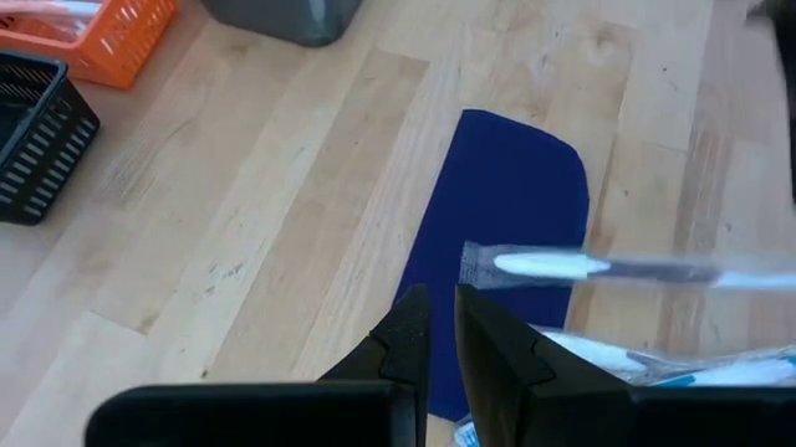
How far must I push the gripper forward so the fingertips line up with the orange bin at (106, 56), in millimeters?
199 mm
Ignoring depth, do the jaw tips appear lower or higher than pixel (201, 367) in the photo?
higher
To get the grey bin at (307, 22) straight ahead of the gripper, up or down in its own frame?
up
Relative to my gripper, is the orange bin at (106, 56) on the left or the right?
left
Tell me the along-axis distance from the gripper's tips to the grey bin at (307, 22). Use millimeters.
227 mm
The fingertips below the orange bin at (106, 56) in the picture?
yes
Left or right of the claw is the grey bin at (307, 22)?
left
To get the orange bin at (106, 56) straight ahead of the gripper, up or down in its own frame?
up
